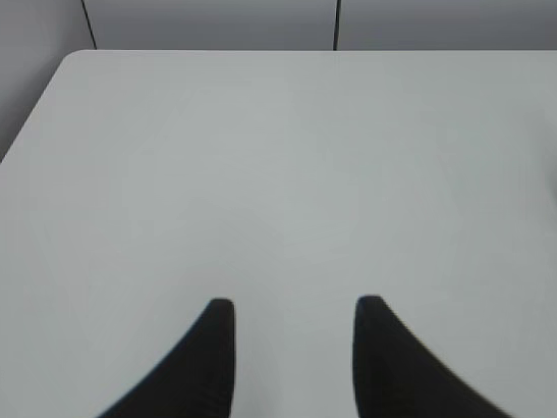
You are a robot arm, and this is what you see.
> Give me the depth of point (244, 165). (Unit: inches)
Point (244, 165) sits about 20.9 in away.
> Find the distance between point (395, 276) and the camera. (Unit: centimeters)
43.0 cm.
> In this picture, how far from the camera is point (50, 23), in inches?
Around 26.0 in.
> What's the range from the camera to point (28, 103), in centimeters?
Point (28, 103) sits about 63.2 cm away.
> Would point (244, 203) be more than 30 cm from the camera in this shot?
yes
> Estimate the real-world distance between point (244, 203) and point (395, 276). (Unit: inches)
~6.3 in
